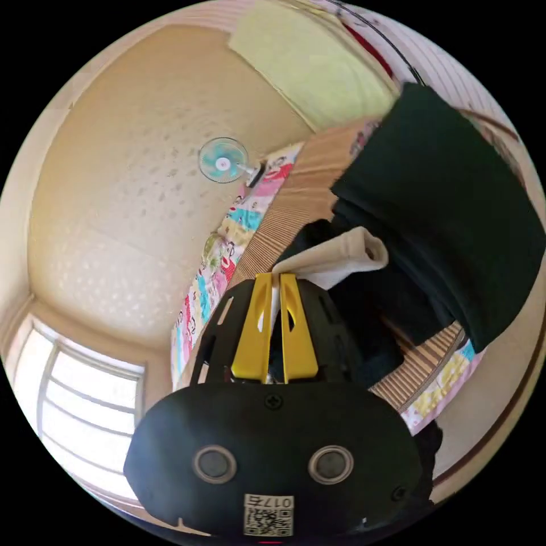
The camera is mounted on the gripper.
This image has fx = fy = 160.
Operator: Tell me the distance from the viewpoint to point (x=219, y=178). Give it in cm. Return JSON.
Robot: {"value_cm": 113.1}
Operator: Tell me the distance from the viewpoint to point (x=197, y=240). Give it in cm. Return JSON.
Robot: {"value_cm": 150.5}
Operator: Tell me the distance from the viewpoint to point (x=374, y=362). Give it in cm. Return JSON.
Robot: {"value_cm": 22.5}
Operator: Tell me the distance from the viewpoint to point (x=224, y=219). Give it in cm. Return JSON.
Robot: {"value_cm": 150.1}
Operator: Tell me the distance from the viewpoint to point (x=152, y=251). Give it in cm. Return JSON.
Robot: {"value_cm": 135.6}
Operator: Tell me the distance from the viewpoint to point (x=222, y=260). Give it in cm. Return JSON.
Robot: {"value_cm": 115.8}
